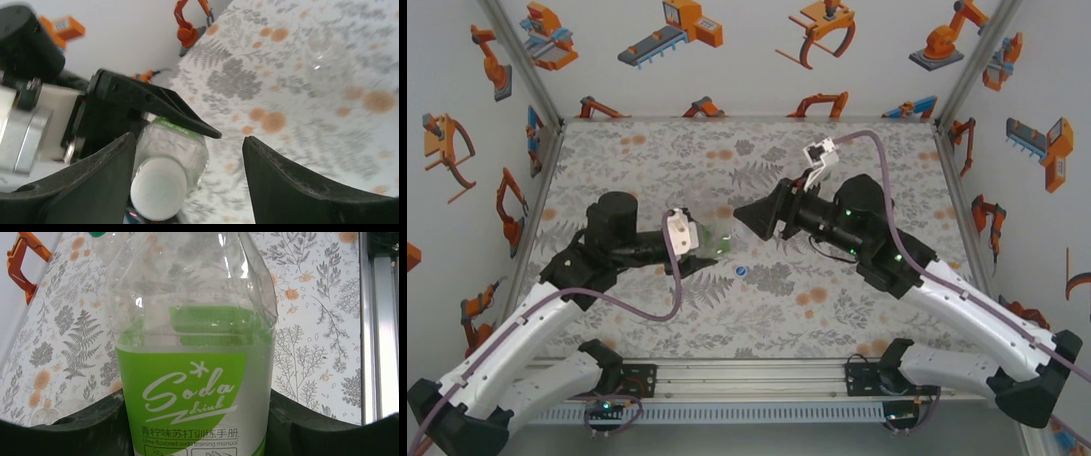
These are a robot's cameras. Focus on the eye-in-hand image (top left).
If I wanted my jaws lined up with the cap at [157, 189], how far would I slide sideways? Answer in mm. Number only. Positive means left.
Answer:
+17
